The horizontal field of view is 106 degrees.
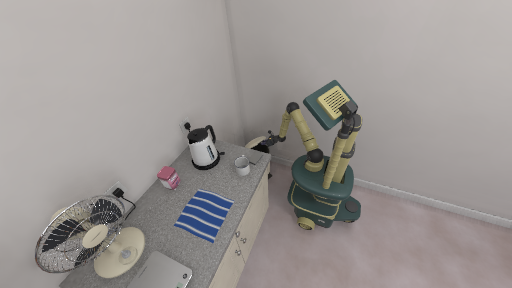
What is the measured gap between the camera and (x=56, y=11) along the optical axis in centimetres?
61.3

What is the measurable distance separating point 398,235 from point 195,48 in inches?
85.57

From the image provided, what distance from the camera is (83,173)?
0.794 metres

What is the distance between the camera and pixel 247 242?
1378 millimetres

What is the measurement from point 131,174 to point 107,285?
47.4 centimetres

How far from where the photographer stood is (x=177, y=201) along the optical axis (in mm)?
1052

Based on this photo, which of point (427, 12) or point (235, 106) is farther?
point (235, 106)

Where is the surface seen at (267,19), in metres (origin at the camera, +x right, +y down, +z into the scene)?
(0.079, -0.858, 1.329)

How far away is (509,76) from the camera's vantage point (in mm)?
1043

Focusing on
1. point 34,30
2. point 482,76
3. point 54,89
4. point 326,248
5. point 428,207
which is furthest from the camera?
point 428,207

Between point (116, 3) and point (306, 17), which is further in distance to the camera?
point (306, 17)

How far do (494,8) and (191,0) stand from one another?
1511 millimetres

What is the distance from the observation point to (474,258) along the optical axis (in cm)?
151.3

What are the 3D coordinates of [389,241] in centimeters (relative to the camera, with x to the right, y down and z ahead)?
(113.2, 82.7, 163.6)

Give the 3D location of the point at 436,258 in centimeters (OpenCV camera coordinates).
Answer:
(143.0, 90.7, 152.9)

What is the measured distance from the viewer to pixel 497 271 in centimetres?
144.6

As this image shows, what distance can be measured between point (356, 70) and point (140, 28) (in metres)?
1.290

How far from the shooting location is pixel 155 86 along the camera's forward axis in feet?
3.311

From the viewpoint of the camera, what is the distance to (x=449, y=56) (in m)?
1.085

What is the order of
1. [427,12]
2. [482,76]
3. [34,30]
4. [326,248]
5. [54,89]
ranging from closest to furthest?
[34,30]
[54,89]
[427,12]
[482,76]
[326,248]

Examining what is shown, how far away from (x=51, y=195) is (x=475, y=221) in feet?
9.579

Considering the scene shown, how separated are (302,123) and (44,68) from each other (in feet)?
4.203

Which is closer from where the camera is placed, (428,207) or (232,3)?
(232,3)
